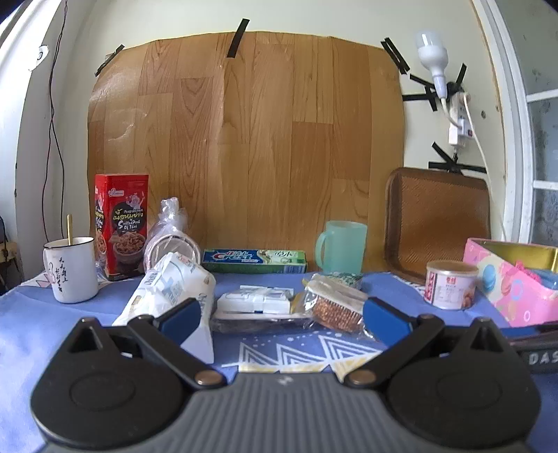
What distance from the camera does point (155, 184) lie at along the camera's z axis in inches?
20.49

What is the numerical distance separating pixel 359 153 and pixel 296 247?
0.253 metres

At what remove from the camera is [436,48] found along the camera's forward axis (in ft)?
1.287

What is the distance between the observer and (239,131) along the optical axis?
0.515m

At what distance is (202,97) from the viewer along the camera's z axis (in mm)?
488

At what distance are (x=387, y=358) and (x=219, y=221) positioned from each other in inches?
20.45

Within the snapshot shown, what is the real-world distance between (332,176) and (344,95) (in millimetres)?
194

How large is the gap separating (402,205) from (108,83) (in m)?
0.770

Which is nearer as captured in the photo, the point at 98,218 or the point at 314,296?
the point at 314,296

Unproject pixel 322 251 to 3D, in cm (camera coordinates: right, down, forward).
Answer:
(6.8, 2.1, 48.0)

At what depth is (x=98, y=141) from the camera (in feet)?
1.546

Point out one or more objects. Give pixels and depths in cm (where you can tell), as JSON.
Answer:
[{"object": "blue tablecloth", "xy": [52, 327]}, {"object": "flat white packet", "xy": [254, 300], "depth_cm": 27.4}, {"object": "red snack box", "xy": [120, 226], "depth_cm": 38.8}, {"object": "green cup", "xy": [343, 245], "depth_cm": 46.8}, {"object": "white mug", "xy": [71, 270], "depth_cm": 27.4}, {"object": "white tissue pack", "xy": [170, 292]}]

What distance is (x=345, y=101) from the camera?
1.676 feet

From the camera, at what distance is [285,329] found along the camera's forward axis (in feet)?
0.893

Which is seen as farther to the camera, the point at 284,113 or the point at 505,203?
the point at 505,203

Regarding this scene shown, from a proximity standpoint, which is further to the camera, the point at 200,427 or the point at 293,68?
the point at 293,68

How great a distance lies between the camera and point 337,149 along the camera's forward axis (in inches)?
21.05

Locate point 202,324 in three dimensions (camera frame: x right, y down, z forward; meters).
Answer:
(-0.068, 0.070, 0.198)
